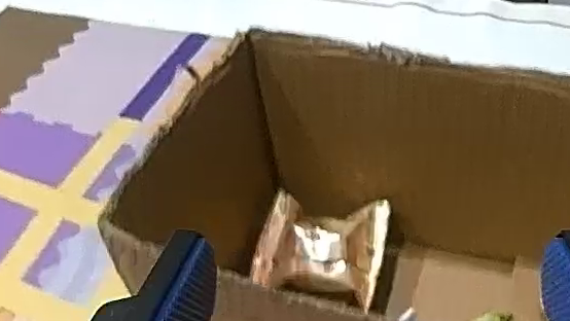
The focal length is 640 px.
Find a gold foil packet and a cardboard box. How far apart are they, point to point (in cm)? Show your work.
Gold foil packet: pixel (331, 258), depth ≈ 33.6 cm
Cardboard box: pixel (486, 161), depth ≈ 33.4 cm
Difference across the image ≈ 9.9 cm
Depth difference = 33.6 - 33.4 = 0.2 cm
Straight-line distance = √(difference across the image² + depth difference²) = √(9.9² + 0.2²) = 9.9 cm
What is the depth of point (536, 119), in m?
0.309
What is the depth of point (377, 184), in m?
0.370
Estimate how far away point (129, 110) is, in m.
0.525
